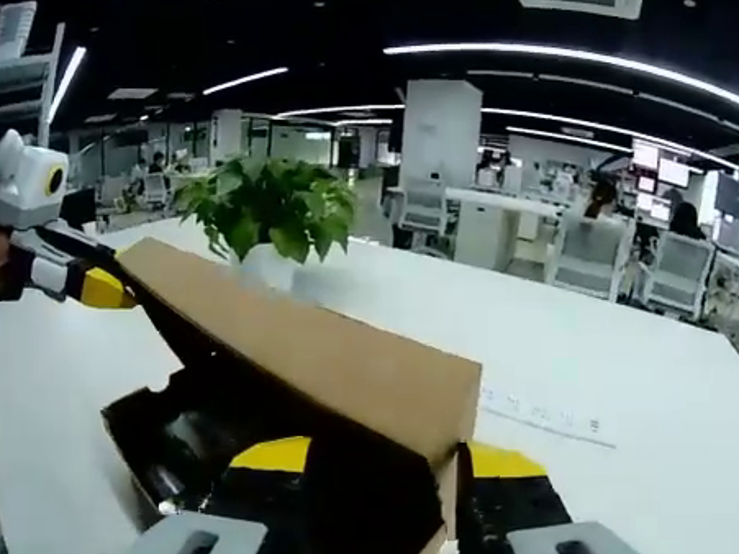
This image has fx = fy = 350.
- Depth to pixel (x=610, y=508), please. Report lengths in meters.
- Roughly 0.24 m
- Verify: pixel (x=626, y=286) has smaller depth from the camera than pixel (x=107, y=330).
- No
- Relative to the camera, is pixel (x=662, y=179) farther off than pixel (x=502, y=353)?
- Yes
